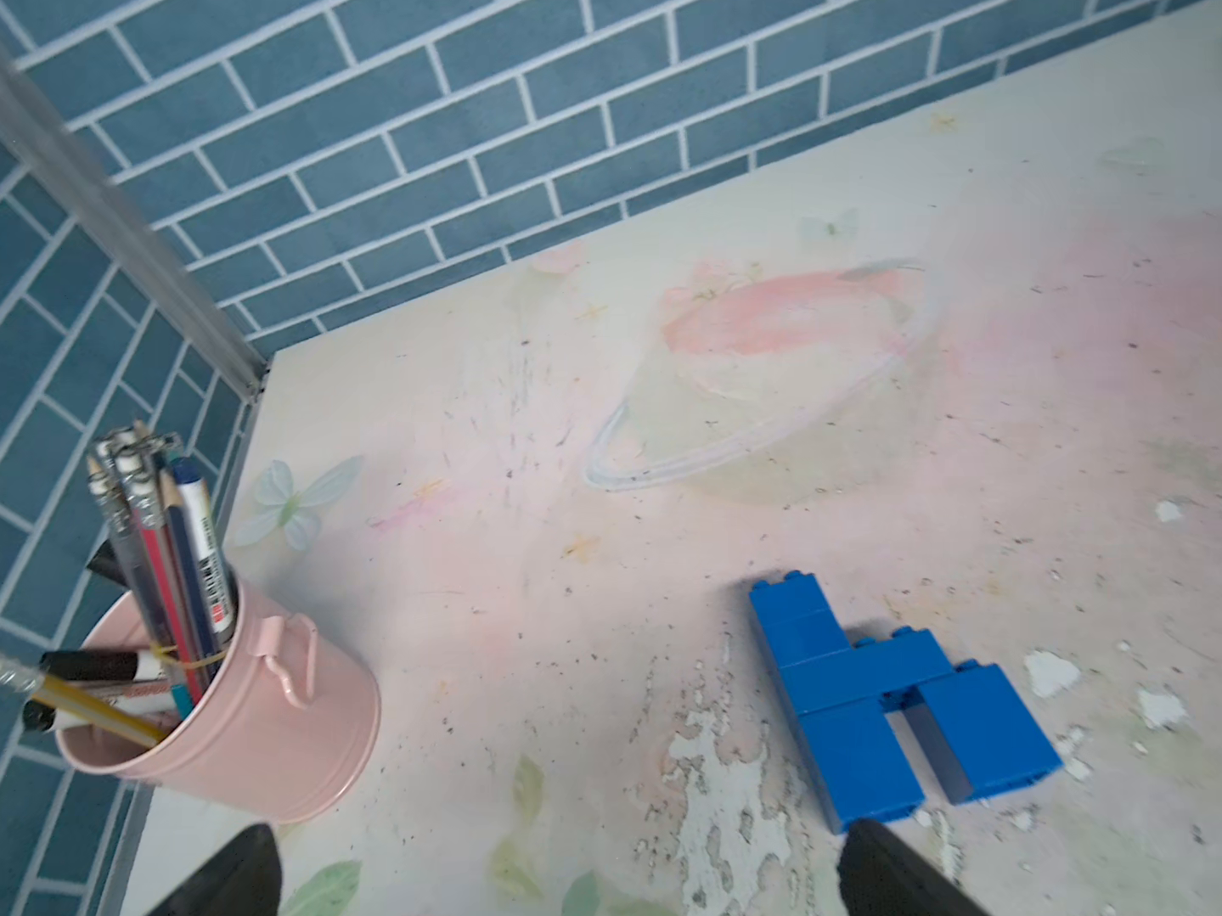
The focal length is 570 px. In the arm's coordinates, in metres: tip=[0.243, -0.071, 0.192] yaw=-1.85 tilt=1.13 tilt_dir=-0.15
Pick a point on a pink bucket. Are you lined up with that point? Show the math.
Pink bucket: at (268, 750)
Going straight down, the gripper lands at: (676, 913)
Error right in the image ≈ -0.174 m
Error up in the image ≈ 0.058 m
Image right, in the arm's axes = (cos(yaw), sin(yaw)) = (cos(-1.85), sin(-1.85)) = (-0.276, -0.961)
Image up, in the arm's axes = (-sin(yaw), cos(yaw)) = (0.961, -0.276)
Move = error right × image right + error up × image up = -0.174 × (-0.276, -0.961) + 0.058 × (0.961, -0.276) = (0.104, 0.151) m
Target = tip + move = (0.243, -0.071) + (0.104, 0.151) = (0.347, 0.080) m
Length of the move = √(0.104² + 0.151²) = 0.183 m
Lined up (within 0.02 m)? 0.183 ≥ 0.02, so no
